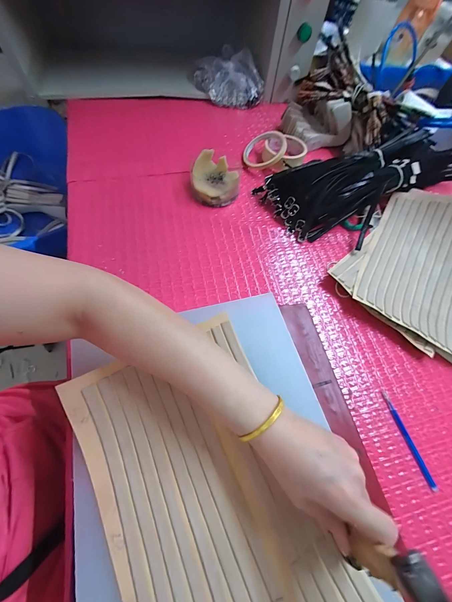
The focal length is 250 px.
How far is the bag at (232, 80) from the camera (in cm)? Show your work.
Opposite edges: (192, 80), (263, 80)
Physical size parallel to the image plane ≈ 18.0 cm
Size in pixels = 263 - 192 = 71 px
Depth = focal length × physical size / size in pixels = 250 × 18.0 / 71 = 63.4 cm
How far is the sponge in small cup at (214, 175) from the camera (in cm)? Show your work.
Opposite edges: (213, 149), (213, 207)
Physical size parallel to the image plane ≈ 11.0 cm
Size in pixels = 207 - 149 = 58 px
Depth = focal length × physical size / size in pixels = 250 × 11.0 / 58 = 47.4 cm
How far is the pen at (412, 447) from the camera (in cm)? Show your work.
Opposite edges: (383, 391), (435, 491)
Physical size parallel to the image plane ≈ 14.1 cm
Size in pixels = √((435 - 383)² + (491 - 391)²) = 113 px
Depth = focal length × physical size / size in pixels = 250 × 14.1 / 113 = 31.2 cm
